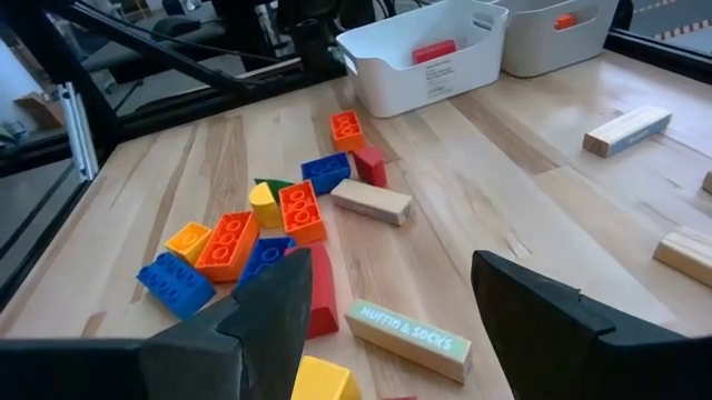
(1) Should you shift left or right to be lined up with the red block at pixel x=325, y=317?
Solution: The red block at pixel x=325, y=317 is positioned to the gripper's left.
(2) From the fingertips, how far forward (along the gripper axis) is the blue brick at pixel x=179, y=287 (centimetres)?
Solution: Along the gripper's pointing direction, the blue brick at pixel x=179, y=287 lies ahead of the fingertips by 13.8 cm.
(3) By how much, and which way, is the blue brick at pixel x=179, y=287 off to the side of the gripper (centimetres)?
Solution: The lateral move that lines the hand up with the blue brick at pixel x=179, y=287 is 14.9 cm left.
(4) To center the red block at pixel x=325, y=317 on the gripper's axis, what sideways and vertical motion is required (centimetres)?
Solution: To center the red block at pixel x=325, y=317 on the tool axis, the gripper moves 3.3 cm left and 9.3 cm down.
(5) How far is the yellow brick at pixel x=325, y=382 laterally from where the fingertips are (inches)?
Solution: Seen from the wrist camera, the yellow brick at pixel x=325, y=382 is offset from the fingertips by 1.1 in left.
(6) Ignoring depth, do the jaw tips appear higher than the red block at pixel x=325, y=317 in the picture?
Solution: Yes.
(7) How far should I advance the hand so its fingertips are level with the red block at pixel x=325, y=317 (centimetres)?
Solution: In the gripper's forward direction, the gap from the tips to the red block at pixel x=325, y=317 measures 9.4 cm.
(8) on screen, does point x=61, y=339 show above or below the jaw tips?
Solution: Point x=61, y=339 appears below the jaw tips in the shot.
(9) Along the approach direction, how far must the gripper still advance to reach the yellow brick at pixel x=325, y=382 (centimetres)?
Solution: Measured along the approach axis, the fingertips are short of the yellow brick at pixel x=325, y=382 by 4.5 cm.
